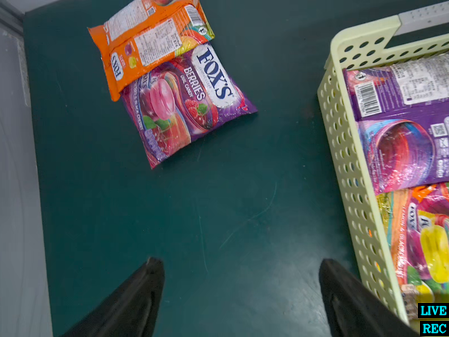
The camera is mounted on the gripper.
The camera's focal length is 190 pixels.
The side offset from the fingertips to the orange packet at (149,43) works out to 123 millimetres to the left.
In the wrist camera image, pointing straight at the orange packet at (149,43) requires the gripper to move up.
